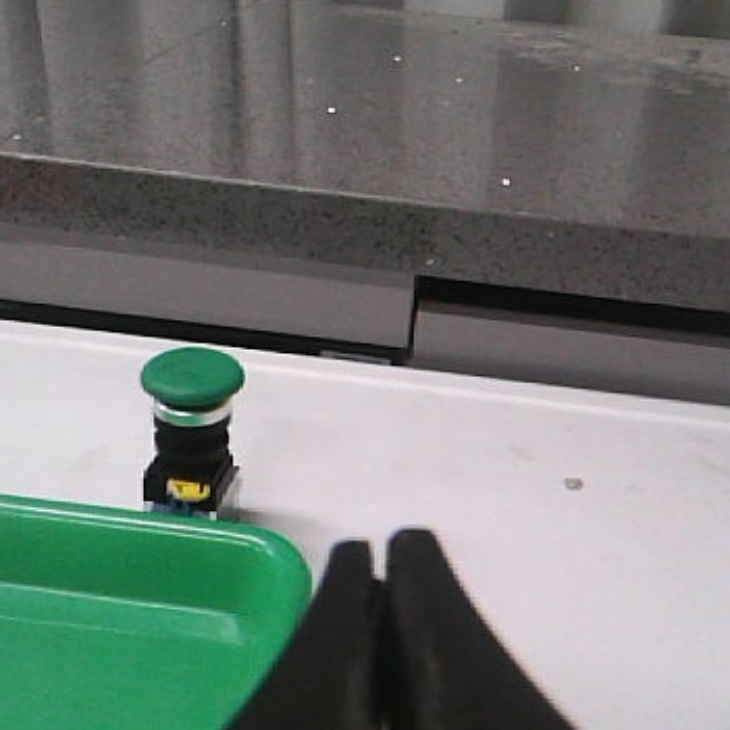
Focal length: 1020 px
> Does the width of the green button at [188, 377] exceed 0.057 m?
No.
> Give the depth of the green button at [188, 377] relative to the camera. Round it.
38 cm, roughly.
